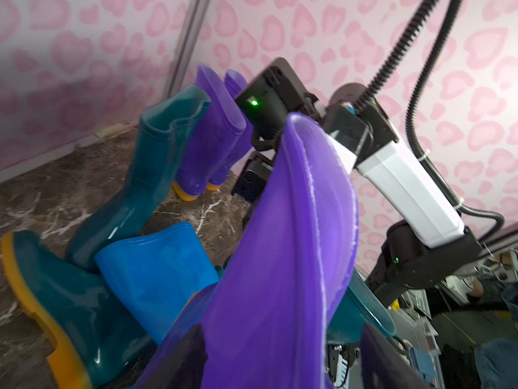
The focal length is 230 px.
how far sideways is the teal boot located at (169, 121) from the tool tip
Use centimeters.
Left: 16.8 cm.
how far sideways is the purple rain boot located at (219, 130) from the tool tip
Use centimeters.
Left: 12.2 cm.
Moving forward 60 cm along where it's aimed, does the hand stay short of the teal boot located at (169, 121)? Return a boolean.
False
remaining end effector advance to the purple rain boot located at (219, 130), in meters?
0.401 m.
